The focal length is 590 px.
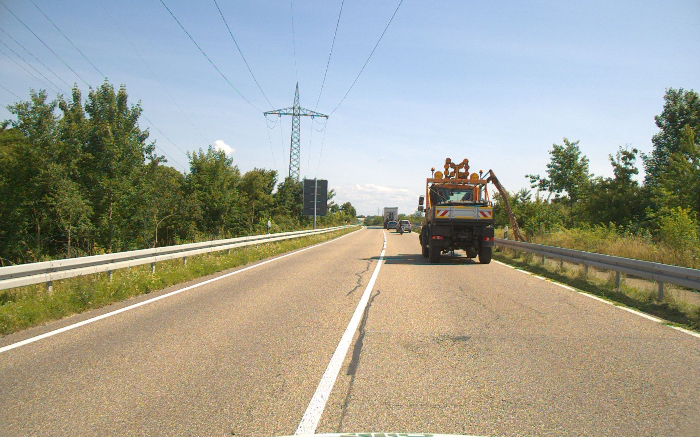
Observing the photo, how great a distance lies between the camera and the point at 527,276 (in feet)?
52.9

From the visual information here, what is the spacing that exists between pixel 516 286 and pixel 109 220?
26091 millimetres

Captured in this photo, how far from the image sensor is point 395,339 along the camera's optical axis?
751 centimetres

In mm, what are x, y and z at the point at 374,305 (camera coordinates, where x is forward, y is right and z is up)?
(10433, 329, -1533)

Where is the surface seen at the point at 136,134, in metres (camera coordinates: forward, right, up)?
(27.77, -10.32, 3.64)

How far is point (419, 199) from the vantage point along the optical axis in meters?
20.6

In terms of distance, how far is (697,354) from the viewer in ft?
22.3

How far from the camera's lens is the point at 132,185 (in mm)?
32965

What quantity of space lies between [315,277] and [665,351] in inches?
374

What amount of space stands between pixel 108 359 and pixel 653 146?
132ft

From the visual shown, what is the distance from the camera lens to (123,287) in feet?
34.7

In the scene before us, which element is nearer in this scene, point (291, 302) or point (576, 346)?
point (576, 346)

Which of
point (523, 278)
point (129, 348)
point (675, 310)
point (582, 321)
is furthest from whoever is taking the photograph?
point (523, 278)

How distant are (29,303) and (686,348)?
8578 mm

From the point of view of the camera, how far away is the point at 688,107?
3543cm

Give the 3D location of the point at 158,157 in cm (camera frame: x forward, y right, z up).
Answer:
(3305, -1111, 310)

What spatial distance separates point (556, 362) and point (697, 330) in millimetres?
3232

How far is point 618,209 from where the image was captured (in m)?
36.2

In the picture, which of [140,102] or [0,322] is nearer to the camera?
[0,322]

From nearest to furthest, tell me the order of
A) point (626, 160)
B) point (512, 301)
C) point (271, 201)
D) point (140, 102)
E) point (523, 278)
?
1. point (512, 301)
2. point (523, 278)
3. point (140, 102)
4. point (626, 160)
5. point (271, 201)

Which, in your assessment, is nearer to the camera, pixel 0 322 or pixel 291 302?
pixel 0 322

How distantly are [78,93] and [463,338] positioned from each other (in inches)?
985

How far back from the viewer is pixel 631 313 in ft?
32.2
